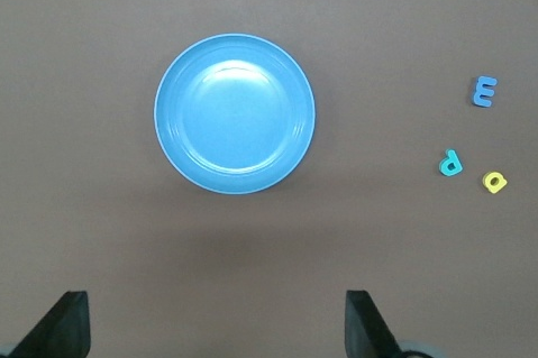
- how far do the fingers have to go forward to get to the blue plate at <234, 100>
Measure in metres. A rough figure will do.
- 0.39 metres
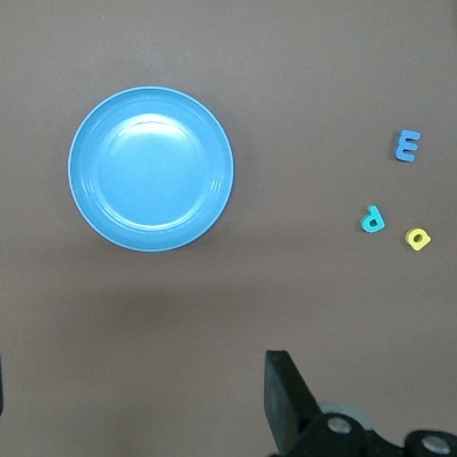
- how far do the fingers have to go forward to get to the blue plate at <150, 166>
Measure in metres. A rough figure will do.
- 0.39 metres
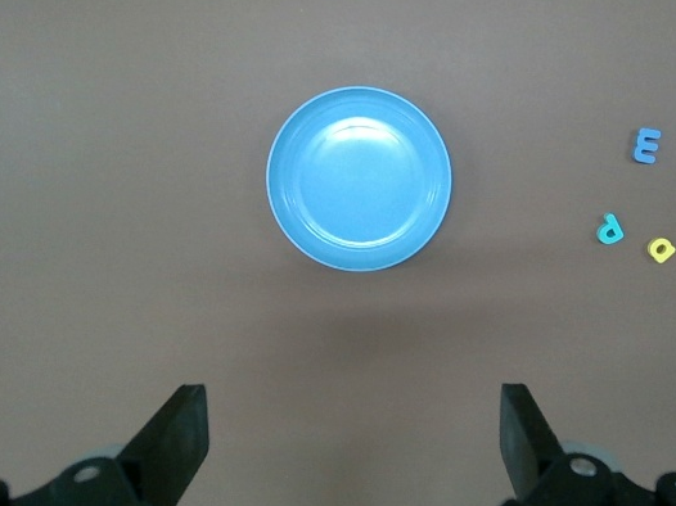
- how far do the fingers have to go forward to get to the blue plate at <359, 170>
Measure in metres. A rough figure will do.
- 0.39 metres
